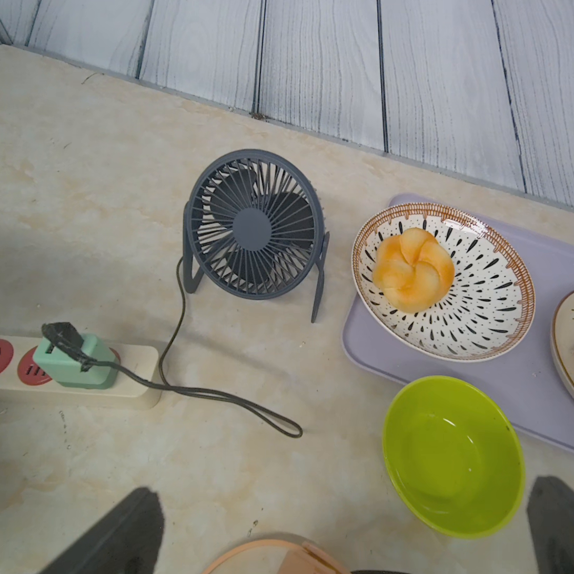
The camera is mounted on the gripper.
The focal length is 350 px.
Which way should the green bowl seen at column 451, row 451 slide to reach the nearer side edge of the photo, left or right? Right
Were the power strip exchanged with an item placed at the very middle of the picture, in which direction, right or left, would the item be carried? Left
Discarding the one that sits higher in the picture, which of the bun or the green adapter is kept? The green adapter
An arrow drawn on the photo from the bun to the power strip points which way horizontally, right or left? Left
